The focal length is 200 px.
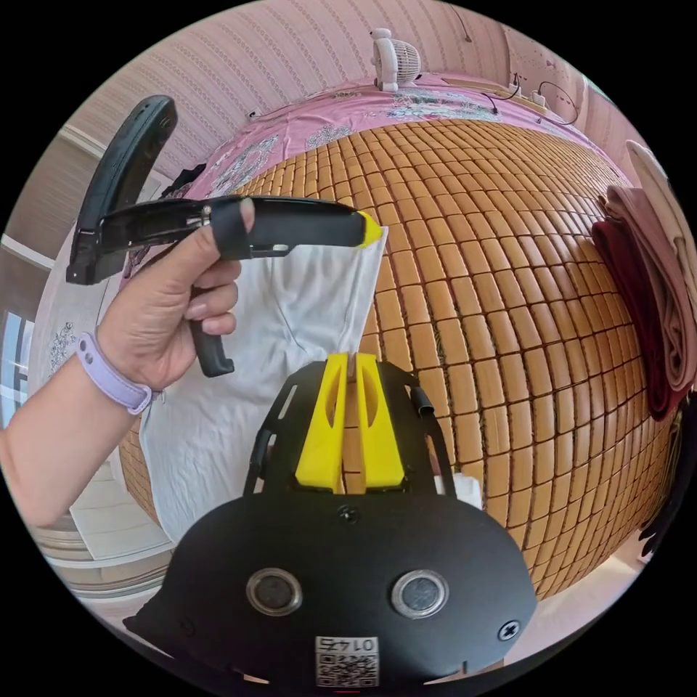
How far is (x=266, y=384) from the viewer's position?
217mm

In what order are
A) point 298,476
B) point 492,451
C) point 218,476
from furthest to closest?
point 218,476, point 492,451, point 298,476

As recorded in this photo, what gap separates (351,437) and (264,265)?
0.244m

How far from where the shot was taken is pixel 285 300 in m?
0.229

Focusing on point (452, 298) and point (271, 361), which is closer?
point (452, 298)

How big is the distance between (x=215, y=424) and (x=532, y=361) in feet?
1.213

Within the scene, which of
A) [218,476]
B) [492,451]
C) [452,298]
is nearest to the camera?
[492,451]

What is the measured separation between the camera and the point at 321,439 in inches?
2.74

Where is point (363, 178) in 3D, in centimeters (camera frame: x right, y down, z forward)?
(2.0, -26.0, 23.6)

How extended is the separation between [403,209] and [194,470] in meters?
0.474

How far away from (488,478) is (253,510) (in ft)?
0.600

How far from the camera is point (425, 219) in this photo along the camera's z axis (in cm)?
19.7

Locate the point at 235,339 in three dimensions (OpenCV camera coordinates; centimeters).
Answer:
(-15.4, -1.9, 24.9)

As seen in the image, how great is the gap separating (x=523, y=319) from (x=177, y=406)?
1.615 ft

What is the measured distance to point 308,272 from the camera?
22.5cm

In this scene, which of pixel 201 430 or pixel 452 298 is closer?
pixel 452 298

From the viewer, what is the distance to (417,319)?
0.586 feet

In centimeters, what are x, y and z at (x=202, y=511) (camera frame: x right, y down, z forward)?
(-23.8, 25.5, 21.7)

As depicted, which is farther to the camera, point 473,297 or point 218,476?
point 218,476

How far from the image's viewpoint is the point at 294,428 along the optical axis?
2.89 inches

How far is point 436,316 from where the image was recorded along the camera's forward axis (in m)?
0.174

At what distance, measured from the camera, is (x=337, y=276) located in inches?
8.33

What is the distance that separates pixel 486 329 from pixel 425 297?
0.212 ft
